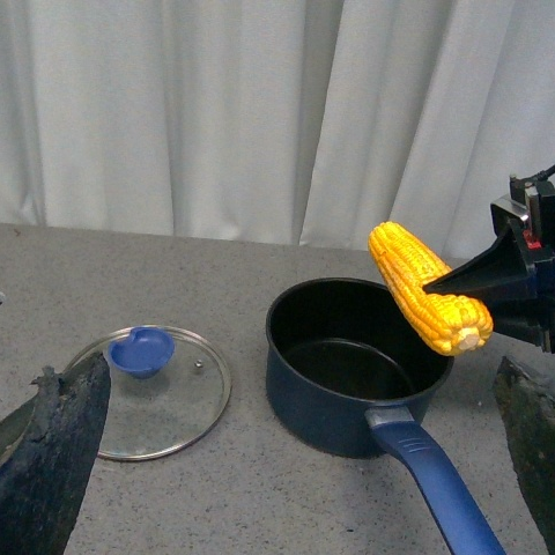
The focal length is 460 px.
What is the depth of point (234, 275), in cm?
64.1
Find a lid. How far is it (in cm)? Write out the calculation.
Pixel: (170, 380)
Edge pixels: (136, 327), (176, 452)
Span in the image = sqrt((176 - 136)^2 + (452 - 327)^2) = 131 px
Actual span: about 12.5 cm
Distance = focal length * actual span / span in the image = 460 * 12.5 / 131 = 43.9 cm
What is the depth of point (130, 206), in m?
0.702
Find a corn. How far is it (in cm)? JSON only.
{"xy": [453, 324], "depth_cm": 31.0}
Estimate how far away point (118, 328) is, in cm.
53.6
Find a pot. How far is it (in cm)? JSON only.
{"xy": [353, 376], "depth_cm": 48.5}
